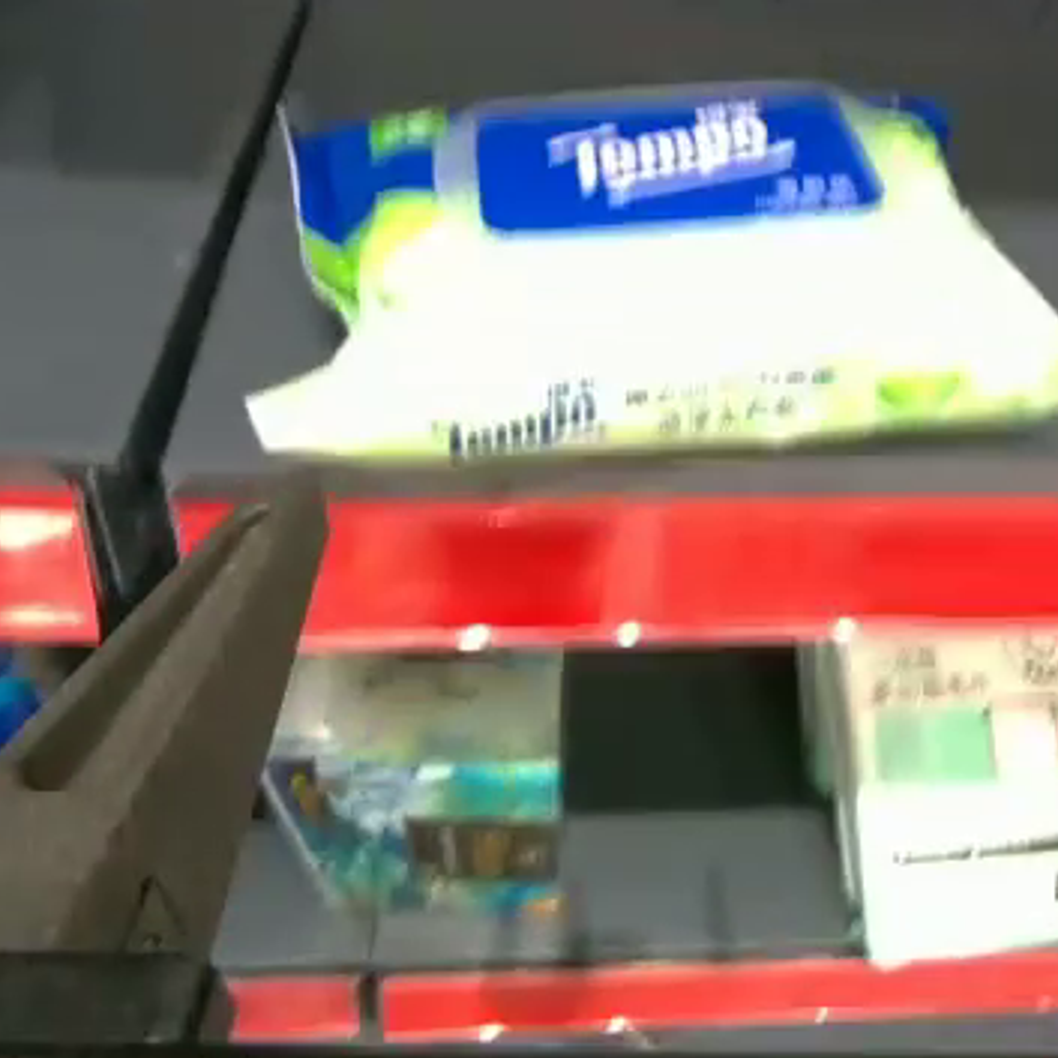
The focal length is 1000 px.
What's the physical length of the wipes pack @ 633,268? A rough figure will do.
169 mm
